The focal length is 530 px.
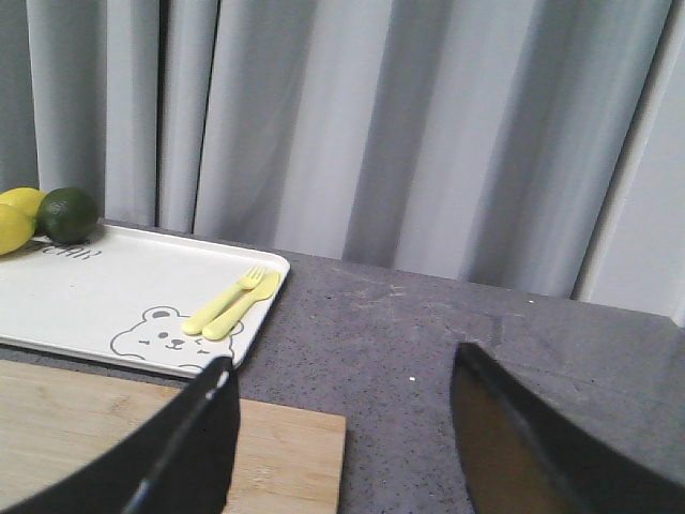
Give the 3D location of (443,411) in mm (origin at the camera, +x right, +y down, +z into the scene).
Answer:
(94, 150, 476)

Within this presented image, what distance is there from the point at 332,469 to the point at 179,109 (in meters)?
0.511

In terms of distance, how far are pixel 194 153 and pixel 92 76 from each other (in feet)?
0.584

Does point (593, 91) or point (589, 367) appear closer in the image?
point (589, 367)

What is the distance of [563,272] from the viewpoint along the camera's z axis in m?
0.726

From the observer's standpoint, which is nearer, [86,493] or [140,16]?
[86,493]

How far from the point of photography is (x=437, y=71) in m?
0.676

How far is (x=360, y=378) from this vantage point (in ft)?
1.651

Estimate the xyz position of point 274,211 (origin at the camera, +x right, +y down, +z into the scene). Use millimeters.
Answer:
(-98, -50, 796)

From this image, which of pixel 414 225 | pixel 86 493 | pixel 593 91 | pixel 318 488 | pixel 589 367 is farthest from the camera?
pixel 414 225

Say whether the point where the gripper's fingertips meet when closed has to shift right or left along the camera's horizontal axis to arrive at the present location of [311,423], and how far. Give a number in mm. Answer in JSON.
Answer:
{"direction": "left", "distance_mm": 24}

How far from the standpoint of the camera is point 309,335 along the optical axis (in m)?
0.559

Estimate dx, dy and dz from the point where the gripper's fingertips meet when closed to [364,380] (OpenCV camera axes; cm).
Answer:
(2.1, 9.7, 38.6)

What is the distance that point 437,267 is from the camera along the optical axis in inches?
30.04

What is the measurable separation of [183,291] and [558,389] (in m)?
0.412

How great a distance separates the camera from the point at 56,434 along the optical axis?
14.55 inches

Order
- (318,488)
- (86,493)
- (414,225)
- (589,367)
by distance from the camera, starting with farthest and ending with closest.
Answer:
1. (414,225)
2. (589,367)
3. (318,488)
4. (86,493)

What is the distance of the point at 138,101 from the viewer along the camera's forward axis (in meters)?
0.693

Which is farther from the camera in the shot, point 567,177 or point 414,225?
point 414,225

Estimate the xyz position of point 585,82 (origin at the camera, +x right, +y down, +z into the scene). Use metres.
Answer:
(0.300, -0.197, 0.647)

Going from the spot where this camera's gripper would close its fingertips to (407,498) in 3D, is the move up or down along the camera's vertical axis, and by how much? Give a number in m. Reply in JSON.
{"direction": "down", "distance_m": 0.150}

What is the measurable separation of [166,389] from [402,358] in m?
0.237

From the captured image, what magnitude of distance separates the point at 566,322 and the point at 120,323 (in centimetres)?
52.1

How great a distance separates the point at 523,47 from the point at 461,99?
0.091m

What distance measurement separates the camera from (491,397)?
8.9cm

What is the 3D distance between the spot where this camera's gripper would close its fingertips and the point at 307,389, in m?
0.377

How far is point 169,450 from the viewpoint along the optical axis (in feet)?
0.251
